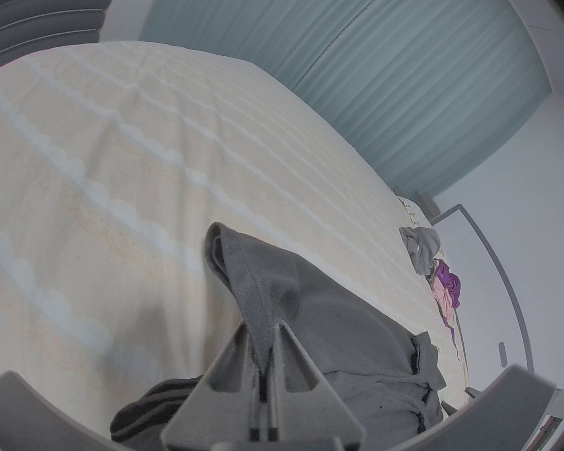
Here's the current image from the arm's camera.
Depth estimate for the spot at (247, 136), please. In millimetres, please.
~273 mm.

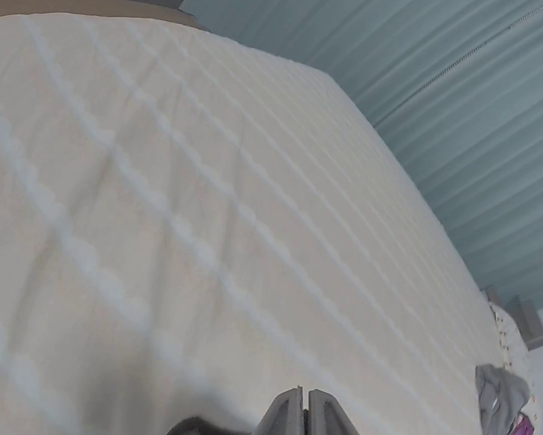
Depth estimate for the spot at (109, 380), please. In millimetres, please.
~122 mm.

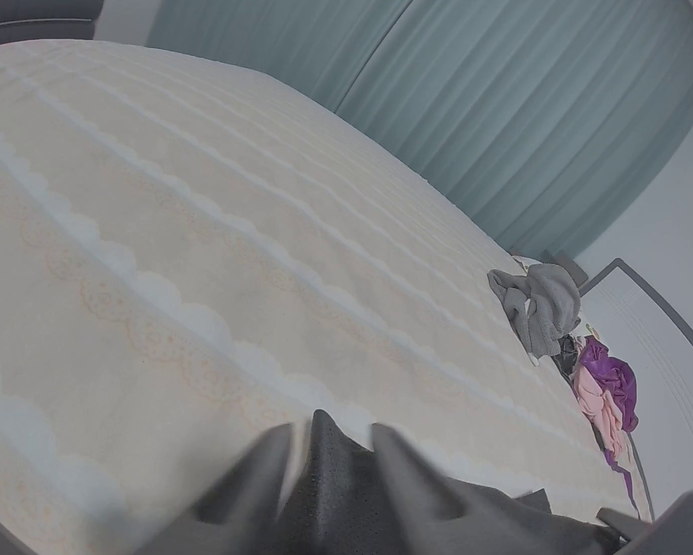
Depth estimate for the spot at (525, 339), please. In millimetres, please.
~352 mm.

